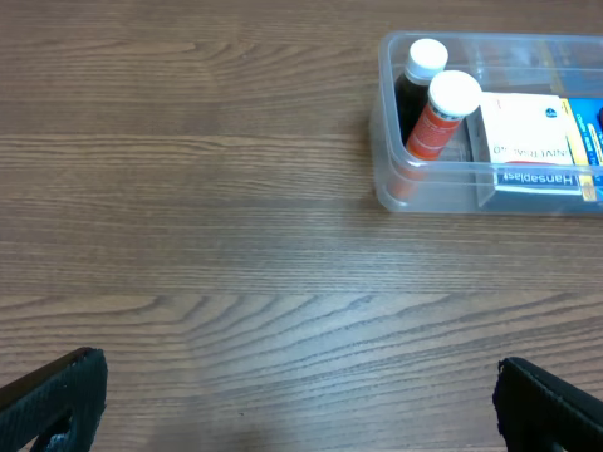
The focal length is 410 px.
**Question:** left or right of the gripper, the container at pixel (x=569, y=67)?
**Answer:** Right

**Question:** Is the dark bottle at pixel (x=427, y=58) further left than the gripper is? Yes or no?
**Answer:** No

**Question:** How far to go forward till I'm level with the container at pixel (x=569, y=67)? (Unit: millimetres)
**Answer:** 325 millimetres

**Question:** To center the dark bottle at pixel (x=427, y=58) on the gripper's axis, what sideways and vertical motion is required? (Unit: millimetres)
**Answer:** 96 millimetres right and 52 millimetres up

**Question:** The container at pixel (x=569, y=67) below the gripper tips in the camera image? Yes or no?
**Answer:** No

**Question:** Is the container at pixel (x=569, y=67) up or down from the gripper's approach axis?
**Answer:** Up

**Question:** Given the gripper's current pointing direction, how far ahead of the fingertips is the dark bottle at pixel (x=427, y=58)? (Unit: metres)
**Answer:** 0.259 metres

